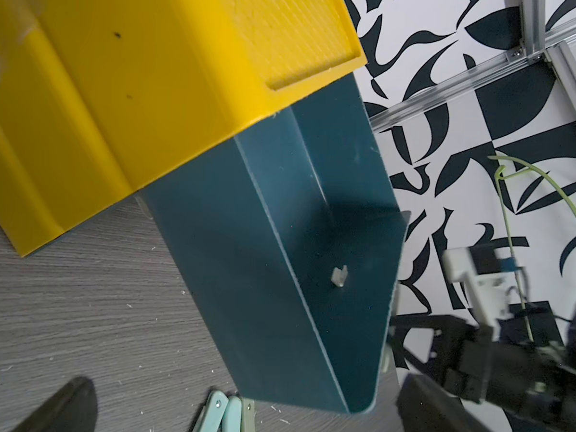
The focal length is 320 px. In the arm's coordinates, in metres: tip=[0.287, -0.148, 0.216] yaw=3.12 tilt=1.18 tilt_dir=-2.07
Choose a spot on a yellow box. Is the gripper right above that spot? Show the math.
Yellow box: pixel (87, 56)
Going straight down, the gripper lands at: (15, 396)
Error right in the image ≈ -0.058 m (measured parallel to the ground, though from here the point appears right of the landing spot)
Error up in the image ≈ 0.108 m
Image right, in the arm's axes = (cos(yaw), sin(yaw)) = (cos(3.12), sin(3.12)) = (-1.000, 0.022)
Image up, in the arm's axes = (-sin(yaw), cos(yaw)) = (-0.022, -1.000)
Move = error right * image right + error up * image up = -0.058 * (-1.000, 0.022) + 0.108 * (-0.022, -1.000) = (0.056, -0.109) m
Target = tip + move = (0.287, -0.148) + (0.056, -0.109) = (0.343, -0.257) m
Length of the move = sqrt(0.056^2 + (-0.109)^2) = 0.123 m
Lined up (within 0.02 m)? 0.123 >= 0.02, so no
